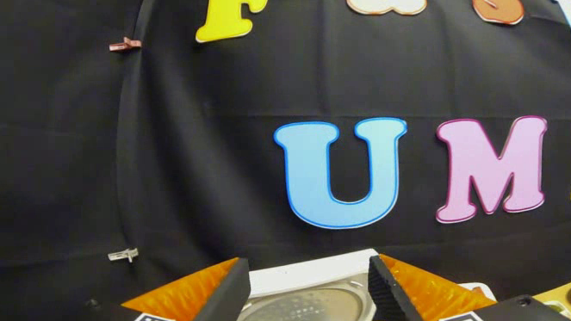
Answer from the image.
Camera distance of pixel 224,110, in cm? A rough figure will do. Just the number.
72

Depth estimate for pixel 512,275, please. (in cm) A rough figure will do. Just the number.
52

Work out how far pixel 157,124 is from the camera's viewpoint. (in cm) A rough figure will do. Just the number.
76

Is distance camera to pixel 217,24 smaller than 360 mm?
No.

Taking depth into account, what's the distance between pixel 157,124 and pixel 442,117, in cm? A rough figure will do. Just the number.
80

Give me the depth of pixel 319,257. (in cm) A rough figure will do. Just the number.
68

